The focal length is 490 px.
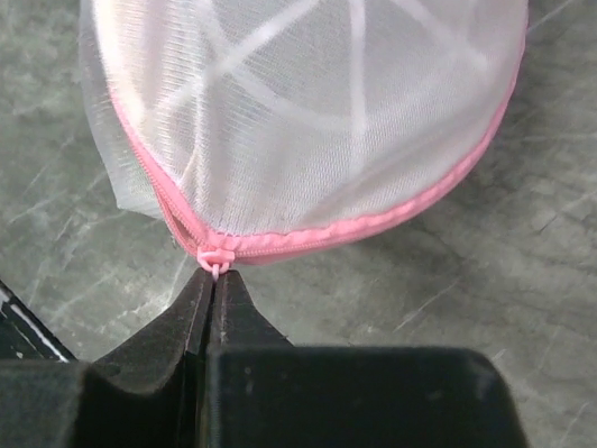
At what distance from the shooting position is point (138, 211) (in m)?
0.269

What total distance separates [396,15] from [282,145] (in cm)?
5.1

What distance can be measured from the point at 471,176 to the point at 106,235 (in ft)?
0.642

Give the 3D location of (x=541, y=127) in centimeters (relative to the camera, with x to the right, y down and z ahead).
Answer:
(10.4, -4.2, 22.4)

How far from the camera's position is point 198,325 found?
0.096 meters

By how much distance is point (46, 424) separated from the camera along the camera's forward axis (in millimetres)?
29

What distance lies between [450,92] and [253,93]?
2.39 inches

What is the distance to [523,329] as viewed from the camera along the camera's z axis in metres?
0.214

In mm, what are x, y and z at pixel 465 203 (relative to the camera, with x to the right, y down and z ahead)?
(73, -9, 227)

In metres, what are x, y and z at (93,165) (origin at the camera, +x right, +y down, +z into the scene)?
(-0.124, -0.035, 0.282)

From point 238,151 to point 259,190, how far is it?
0.043 feet

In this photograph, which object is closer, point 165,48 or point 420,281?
point 165,48

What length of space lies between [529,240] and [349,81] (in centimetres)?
12.0

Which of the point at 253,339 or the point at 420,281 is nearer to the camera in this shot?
the point at 253,339

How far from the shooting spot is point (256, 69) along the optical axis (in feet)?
0.460

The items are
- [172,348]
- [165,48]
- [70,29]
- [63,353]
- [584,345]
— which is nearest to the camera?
[172,348]

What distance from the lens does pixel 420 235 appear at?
22.9 cm

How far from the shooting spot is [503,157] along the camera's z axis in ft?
0.741

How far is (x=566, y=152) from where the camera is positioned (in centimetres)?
22.0

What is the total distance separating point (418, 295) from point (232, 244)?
0.374 ft

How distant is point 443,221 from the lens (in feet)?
0.747

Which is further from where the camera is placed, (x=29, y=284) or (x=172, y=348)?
(x=29, y=284)

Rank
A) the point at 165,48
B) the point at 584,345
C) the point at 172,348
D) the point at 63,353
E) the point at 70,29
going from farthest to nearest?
the point at 70,29, the point at 63,353, the point at 584,345, the point at 165,48, the point at 172,348
